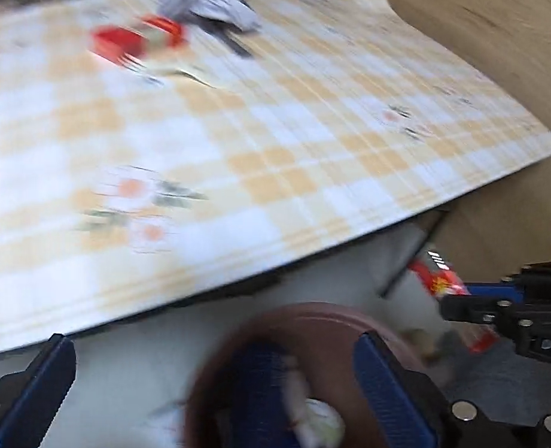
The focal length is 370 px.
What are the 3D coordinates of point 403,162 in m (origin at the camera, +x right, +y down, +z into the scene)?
(0.113, -0.053, 0.306)

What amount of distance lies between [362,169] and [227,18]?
26.5cm

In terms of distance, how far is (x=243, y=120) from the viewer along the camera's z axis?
28.8 centimetres

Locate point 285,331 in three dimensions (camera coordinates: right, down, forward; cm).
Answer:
(1.2, 11.2, 37.8)

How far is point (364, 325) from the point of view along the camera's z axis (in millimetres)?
377

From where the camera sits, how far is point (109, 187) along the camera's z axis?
0.685 ft

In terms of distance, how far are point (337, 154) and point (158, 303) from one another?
0.606 feet

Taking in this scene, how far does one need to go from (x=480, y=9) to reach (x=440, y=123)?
54.4 cm

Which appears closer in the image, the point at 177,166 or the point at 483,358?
the point at 177,166

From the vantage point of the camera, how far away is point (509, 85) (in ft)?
2.162

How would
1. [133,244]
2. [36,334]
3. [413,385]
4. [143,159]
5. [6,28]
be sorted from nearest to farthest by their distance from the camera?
[413,385], [36,334], [133,244], [143,159], [6,28]

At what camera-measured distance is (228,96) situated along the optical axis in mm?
309

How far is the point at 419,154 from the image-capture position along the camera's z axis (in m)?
0.324

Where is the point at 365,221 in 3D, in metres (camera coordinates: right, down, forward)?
(0.061, -0.002, 0.243)

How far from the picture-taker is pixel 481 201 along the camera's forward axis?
814 mm

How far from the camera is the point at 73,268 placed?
0.168 meters

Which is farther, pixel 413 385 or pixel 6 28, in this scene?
pixel 6 28

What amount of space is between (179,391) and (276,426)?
0.353 metres

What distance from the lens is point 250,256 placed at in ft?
0.661

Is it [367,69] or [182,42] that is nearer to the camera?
[182,42]

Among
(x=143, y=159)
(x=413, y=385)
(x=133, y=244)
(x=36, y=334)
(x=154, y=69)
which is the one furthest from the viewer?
(x=154, y=69)

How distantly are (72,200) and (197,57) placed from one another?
22.9 cm

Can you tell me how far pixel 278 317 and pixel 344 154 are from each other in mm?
173
